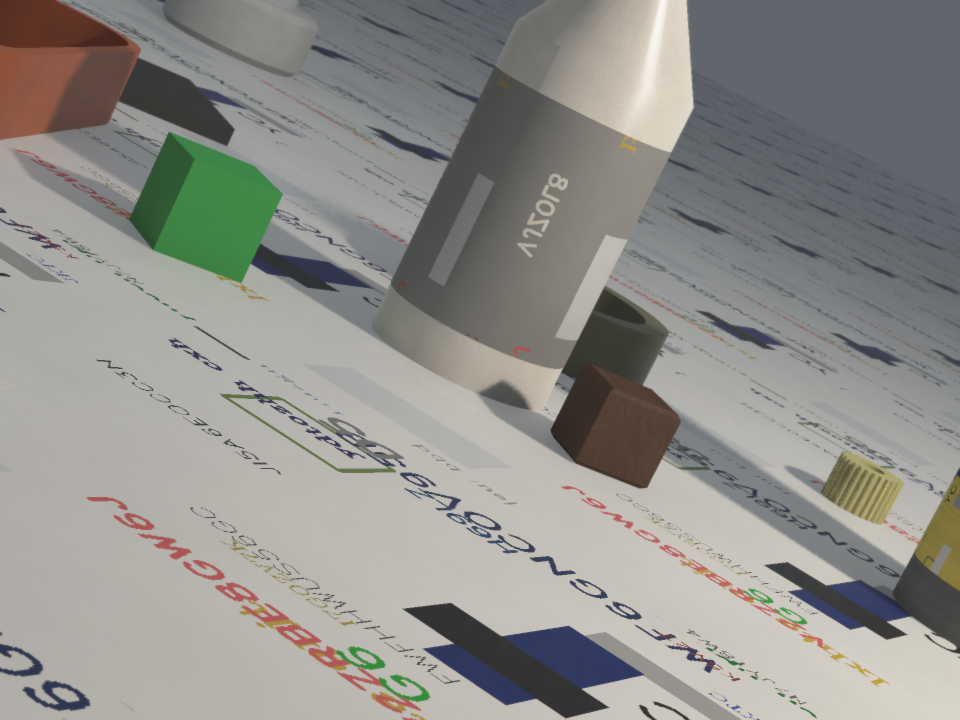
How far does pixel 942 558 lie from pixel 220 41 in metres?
0.67

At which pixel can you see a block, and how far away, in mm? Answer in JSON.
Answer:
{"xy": [615, 426], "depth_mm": 671}

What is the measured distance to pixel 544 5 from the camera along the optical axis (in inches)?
27.70

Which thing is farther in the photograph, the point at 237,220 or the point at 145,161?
the point at 145,161

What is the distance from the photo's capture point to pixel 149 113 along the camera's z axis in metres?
0.92

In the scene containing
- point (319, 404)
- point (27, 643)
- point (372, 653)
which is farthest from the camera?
point (319, 404)

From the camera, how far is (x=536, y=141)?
2.257ft

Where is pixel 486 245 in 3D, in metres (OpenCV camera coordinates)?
(0.002, -0.035, 0.694)

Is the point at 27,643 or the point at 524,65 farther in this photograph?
the point at 524,65

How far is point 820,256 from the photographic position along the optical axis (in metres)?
1.87

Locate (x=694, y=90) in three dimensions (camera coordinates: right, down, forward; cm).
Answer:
(40.5, -50.9, 426.2)

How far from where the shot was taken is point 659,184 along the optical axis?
70.68 inches

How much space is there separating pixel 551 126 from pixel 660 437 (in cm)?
10.0

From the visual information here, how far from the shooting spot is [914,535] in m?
0.83

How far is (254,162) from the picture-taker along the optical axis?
0.93m

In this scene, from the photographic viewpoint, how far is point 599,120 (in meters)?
0.69

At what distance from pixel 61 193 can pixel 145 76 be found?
0.903 ft

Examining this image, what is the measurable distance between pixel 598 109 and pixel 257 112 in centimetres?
42.7
